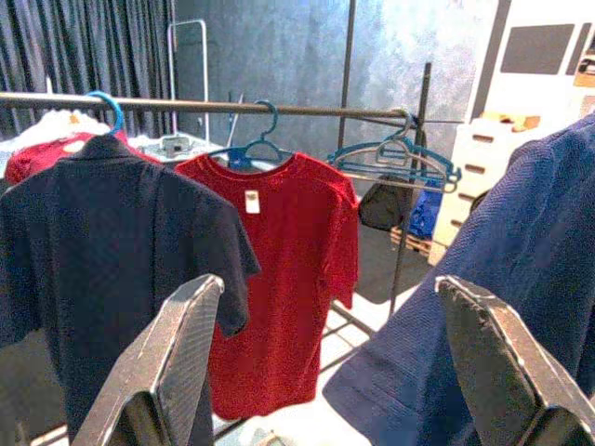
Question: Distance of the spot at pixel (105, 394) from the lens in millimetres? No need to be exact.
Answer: around 68 millimeters

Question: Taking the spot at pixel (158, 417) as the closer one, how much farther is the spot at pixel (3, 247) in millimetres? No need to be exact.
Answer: around 450 millimeters

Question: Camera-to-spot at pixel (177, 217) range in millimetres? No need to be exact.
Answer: around 515 millimeters

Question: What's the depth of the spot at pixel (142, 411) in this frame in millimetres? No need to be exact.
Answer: around 66 millimeters

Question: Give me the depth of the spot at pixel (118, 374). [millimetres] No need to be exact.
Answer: around 70 millimeters

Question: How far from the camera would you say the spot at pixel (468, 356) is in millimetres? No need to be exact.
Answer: around 90 millimeters

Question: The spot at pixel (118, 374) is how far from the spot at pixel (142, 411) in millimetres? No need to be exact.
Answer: around 9 millimeters

